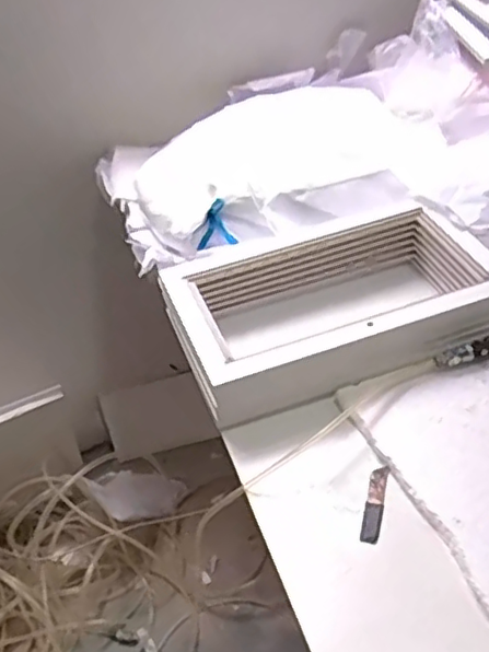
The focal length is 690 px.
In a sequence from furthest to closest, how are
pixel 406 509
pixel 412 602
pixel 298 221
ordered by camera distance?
1. pixel 298 221
2. pixel 406 509
3. pixel 412 602

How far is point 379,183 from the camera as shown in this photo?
3.744 feet

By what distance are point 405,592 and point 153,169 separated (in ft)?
3.047

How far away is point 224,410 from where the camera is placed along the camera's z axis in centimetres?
86.0

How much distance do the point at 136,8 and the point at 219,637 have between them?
1.384 meters

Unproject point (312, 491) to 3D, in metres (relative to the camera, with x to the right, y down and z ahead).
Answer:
(0.080, 0.197, 0.795)

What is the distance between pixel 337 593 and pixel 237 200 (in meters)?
0.663

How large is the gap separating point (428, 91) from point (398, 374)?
0.735 m

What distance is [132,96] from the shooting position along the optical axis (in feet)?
5.549

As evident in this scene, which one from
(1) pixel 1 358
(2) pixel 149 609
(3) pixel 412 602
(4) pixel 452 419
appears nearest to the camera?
(3) pixel 412 602

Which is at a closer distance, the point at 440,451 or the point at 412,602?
the point at 412,602

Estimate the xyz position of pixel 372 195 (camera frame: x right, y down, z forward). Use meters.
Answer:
(0.206, -0.205, 1.135)

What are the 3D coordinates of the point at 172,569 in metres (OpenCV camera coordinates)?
(-0.182, 0.609, 1.658)

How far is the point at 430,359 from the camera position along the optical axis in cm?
89.0

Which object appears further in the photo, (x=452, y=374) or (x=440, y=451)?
(x=452, y=374)

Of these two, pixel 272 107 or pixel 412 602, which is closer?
pixel 412 602

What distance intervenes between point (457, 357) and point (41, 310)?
51.51 inches

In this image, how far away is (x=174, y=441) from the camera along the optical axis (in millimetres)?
1958

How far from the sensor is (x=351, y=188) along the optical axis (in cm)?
113.6

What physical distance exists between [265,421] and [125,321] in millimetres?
1110

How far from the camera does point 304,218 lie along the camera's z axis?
1115 mm

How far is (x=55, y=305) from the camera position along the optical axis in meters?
1.908

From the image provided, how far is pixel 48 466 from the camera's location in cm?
162.9
